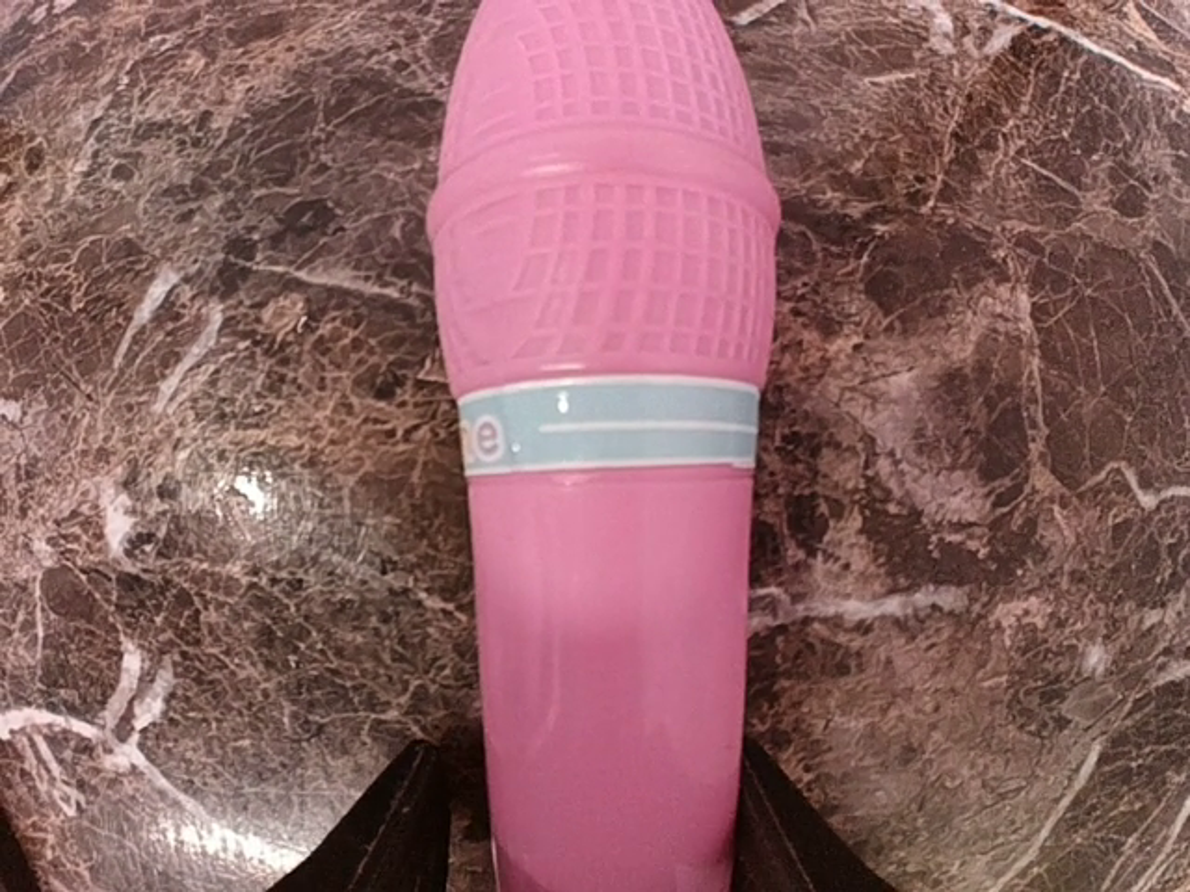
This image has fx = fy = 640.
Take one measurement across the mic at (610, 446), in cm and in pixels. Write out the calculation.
Actual span ≈ 3.2 cm
Edges: (463, 446), (753, 446)
Span in the image = 753 − 463 = 290 px
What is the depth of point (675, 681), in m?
0.065
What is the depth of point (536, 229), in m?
0.063
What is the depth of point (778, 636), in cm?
9.8
